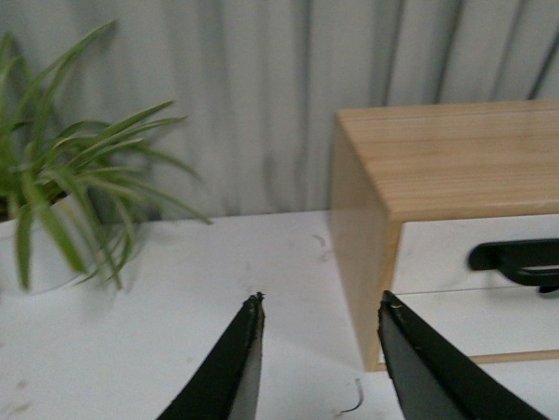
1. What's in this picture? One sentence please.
A gripper's two dark fingers point over a white surface with a leafy green potted plant on the left and a wooden box with a white front and black handle on the right.
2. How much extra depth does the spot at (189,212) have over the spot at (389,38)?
14.0 centimeters.
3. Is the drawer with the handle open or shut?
Shut
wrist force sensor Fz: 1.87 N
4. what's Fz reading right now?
1.87 N
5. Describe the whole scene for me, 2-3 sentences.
The camera looks across a white, slightly marked surface toward a pale grey curtain-like backdrop. A plant with long, thin green leaves sits in a white pot on the left, and a wood-topped unit with a white front and black handle is on the right. Two dark gripper fingers reach in from the bottom edge with nothing between them.
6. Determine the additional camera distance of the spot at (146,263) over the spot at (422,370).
48.7 centimeters behind.
